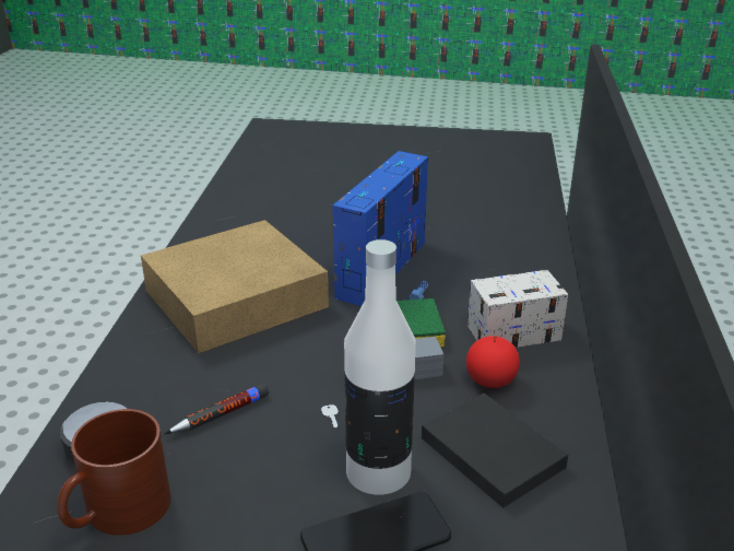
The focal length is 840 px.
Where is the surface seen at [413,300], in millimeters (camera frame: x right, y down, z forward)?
(70, 37, 1248)

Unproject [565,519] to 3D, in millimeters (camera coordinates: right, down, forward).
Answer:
(219, 270, 916)

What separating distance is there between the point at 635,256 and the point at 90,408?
2.568 feet

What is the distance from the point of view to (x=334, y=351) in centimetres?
118.4

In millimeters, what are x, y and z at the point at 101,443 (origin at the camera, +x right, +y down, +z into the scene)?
(-294, 186, 933)

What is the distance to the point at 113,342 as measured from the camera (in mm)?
1203

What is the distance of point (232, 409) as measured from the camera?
1065 millimetres

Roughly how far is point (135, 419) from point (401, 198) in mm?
561

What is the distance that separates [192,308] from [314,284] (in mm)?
185

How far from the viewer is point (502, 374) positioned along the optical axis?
1.077 m

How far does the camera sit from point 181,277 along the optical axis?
123.2 centimetres

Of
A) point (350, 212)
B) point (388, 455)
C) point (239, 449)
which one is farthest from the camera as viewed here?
point (350, 212)

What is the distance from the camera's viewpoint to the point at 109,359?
3.837ft

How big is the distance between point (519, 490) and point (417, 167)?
0.585m

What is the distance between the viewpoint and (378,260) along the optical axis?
0.818 meters

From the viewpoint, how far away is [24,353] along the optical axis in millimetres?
2245

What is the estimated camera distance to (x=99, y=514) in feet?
2.921

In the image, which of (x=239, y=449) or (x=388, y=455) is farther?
(x=239, y=449)

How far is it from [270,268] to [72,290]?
1460mm

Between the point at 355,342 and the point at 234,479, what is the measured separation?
0.244 meters

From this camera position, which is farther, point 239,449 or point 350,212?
point 350,212

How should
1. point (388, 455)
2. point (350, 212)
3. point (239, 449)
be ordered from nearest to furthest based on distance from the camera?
point (388, 455), point (239, 449), point (350, 212)
